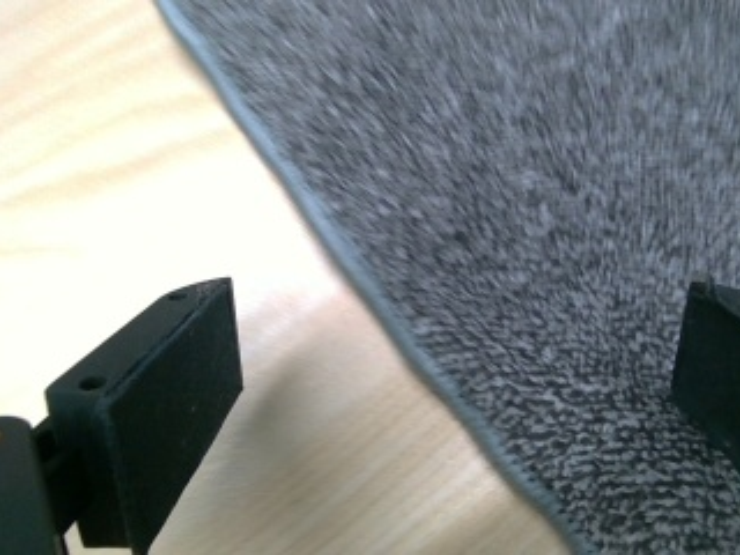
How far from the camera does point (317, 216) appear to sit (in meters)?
0.126

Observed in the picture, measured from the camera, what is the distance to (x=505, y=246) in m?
0.118

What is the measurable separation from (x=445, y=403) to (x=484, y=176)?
5.7 cm

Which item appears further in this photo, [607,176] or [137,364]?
[607,176]

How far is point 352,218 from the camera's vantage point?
0.409 ft

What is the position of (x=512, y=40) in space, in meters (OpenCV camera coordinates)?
(0.040, -0.067, 0.138)

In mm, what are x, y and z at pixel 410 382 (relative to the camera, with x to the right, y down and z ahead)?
(9, 23, 108)

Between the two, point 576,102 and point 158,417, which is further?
point 576,102

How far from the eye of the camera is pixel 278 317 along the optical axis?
11.7 cm

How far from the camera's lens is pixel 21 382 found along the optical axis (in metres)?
0.117

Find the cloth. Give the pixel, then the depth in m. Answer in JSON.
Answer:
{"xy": [618, 209], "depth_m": 0.117}

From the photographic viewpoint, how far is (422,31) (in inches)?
5.64

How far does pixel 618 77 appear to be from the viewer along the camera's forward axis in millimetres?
130

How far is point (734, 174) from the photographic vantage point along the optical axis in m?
0.117

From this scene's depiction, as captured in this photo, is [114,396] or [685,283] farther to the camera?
[685,283]

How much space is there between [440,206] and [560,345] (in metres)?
0.044

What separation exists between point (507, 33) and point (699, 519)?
0.128m

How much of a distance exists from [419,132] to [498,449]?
0.081 meters
